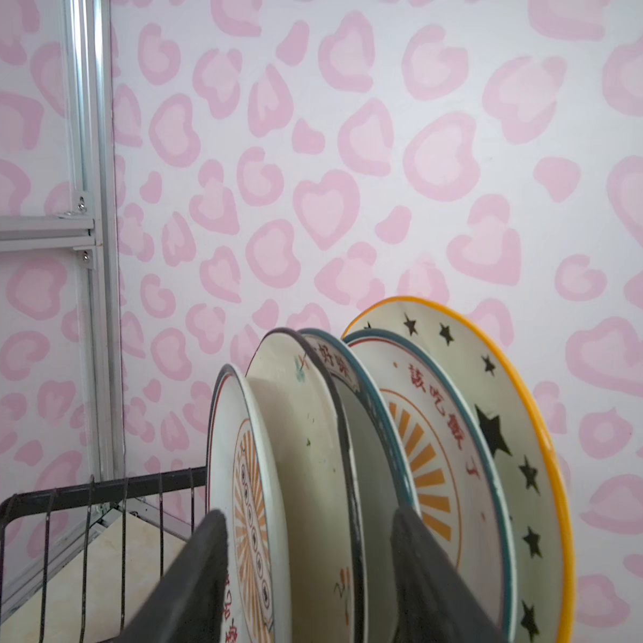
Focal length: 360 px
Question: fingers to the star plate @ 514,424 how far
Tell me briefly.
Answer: Close to 115 mm.

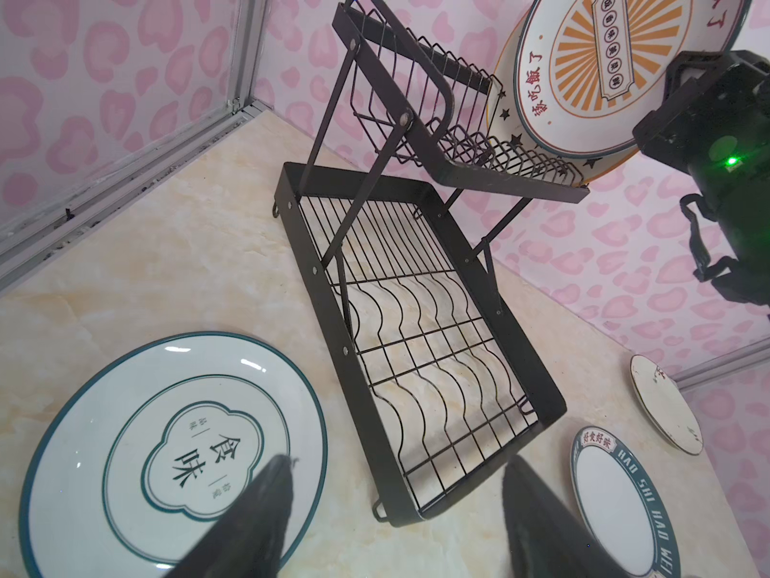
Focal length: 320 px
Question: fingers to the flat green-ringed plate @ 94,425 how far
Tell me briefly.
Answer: Close to 269 mm.

